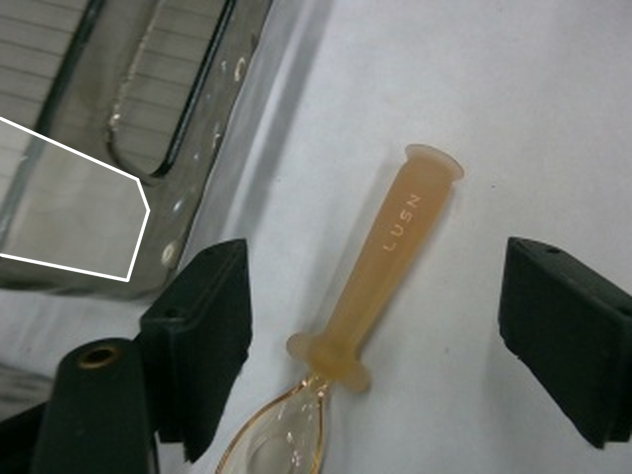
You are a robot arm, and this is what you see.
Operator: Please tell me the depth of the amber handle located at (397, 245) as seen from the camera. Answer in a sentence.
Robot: The picture puts the amber handle located at (397, 245) at a depth of 0.136 m.
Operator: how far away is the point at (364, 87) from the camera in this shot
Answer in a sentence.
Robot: In this image, the depth of the point at (364, 87) is roughly 0.162 m.
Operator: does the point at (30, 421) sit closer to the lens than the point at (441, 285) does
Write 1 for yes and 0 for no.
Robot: 1
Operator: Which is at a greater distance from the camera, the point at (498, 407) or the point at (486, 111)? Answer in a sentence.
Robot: In this photo, of the point at (498, 407) and the point at (486, 111), the more distant one is the point at (486, 111).
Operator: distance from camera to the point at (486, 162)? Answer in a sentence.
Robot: The point at (486, 162) lies at roughly 0.151 m from the camera.
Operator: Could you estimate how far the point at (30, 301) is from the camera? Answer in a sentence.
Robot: The picture puts the point at (30, 301) at a depth of 0.155 m.
